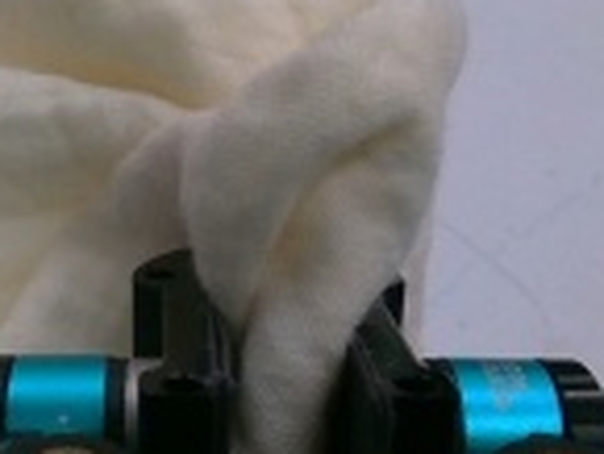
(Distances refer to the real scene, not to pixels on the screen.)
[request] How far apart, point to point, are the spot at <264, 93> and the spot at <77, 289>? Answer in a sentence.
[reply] I get 1.7 inches.
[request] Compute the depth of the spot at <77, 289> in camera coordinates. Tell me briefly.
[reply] Roughly 4.8 inches from the viewpoint.
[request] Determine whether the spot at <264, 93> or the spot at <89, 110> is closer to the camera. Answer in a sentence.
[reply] The spot at <264, 93> is closest.
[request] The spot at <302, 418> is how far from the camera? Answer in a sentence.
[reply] Its depth is about 3.6 inches.
